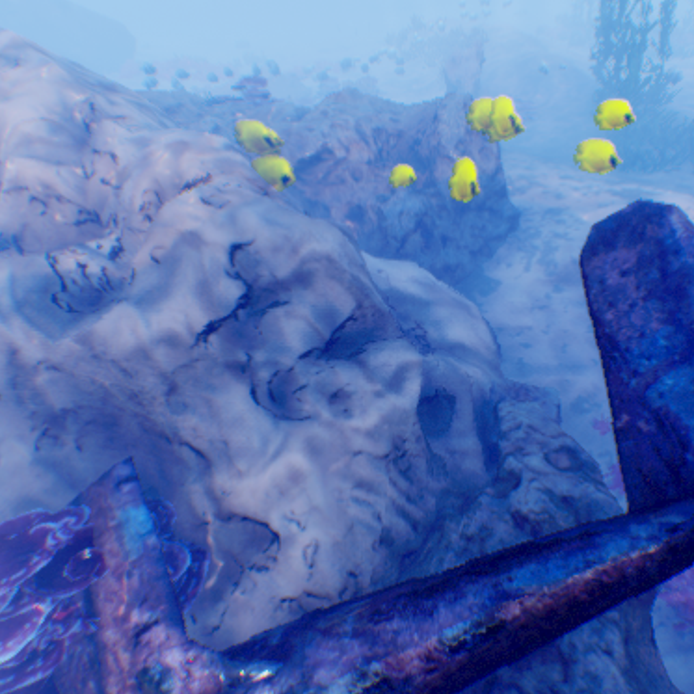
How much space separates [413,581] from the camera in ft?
14.9

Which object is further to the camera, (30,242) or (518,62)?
(518,62)

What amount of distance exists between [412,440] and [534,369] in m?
4.80

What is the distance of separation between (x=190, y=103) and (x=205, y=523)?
44.3ft

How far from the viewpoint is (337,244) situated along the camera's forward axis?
25.0 feet

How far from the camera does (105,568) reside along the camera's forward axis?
5803mm

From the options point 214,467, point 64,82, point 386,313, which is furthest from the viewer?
point 64,82

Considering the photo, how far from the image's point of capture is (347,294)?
7.45 m

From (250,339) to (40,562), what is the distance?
3.02m

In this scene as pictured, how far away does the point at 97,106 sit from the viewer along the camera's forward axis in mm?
10921

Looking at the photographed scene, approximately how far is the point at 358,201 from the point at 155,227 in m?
6.08

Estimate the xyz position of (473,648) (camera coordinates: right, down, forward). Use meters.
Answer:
(0.86, 2.01, 3.92)

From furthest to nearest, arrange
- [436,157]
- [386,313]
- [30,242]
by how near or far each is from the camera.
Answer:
1. [436,157]
2. [30,242]
3. [386,313]

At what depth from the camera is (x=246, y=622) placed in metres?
6.43

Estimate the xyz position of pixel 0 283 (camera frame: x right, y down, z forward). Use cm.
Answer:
(-390, -74, 745)

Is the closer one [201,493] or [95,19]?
[201,493]

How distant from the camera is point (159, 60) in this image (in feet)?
159

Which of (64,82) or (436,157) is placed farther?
(436,157)

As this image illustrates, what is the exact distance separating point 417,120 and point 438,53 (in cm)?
2451

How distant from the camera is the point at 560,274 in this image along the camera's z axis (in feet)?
40.0

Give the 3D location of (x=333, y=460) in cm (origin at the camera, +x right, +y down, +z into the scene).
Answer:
(-10, 125, 669)

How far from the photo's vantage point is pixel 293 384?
23.6 feet

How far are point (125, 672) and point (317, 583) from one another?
183 cm
